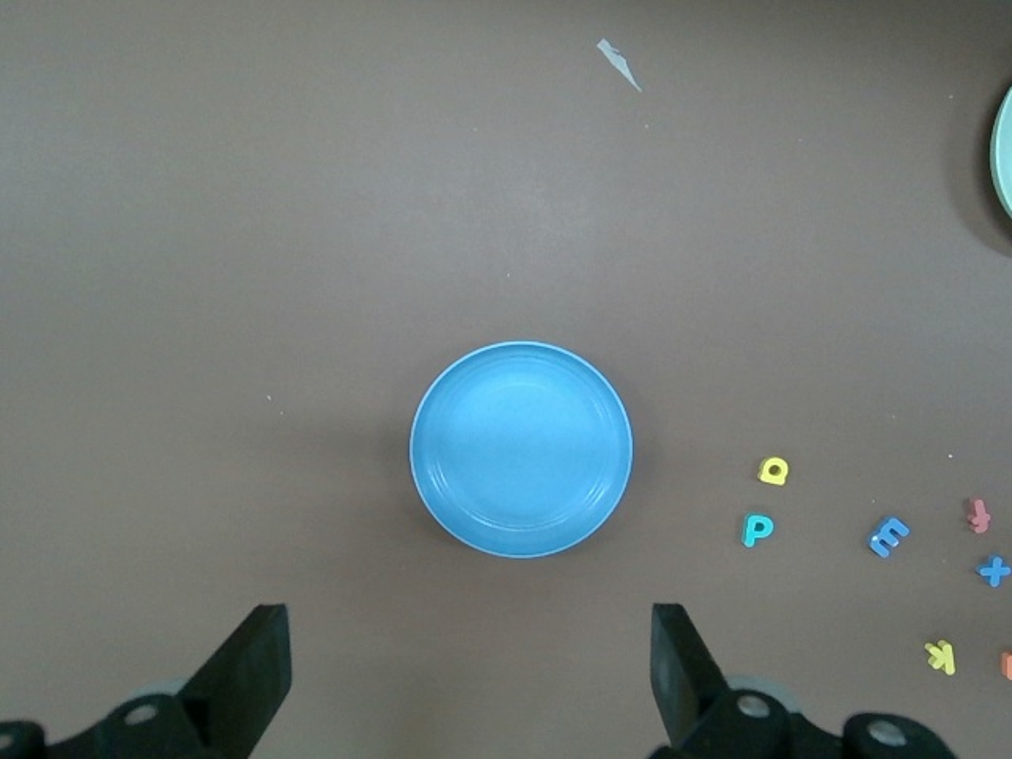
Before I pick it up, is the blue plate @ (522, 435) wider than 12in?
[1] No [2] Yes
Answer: 1
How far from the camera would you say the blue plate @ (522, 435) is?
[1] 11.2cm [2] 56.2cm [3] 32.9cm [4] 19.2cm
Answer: 2
